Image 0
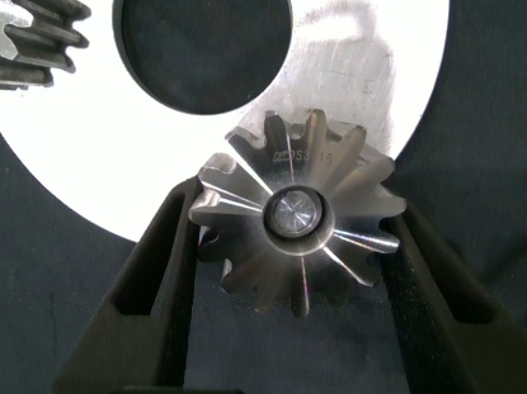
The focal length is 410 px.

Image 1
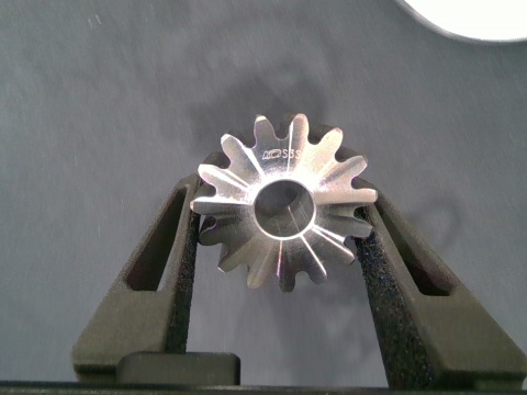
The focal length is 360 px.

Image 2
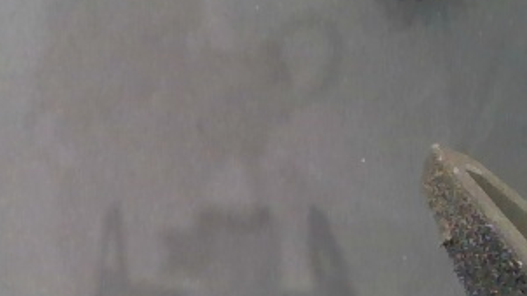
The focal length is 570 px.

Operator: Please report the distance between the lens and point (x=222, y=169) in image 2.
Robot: About 30.4cm
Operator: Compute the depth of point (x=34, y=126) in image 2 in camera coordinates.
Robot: About 29.7cm
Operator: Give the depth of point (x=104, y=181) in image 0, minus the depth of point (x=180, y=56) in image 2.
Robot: -17.5cm
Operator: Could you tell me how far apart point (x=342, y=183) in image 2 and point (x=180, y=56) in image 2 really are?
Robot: About 11.0cm
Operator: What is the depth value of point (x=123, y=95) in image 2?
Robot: About 30.3cm
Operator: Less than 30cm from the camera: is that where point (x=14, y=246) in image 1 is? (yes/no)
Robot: Yes
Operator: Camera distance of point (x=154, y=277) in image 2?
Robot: About 29.7cm
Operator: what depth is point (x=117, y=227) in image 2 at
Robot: About 29.7cm
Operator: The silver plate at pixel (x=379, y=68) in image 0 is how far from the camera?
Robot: About 12.5cm
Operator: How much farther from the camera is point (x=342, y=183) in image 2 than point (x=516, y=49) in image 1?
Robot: 13.7cm
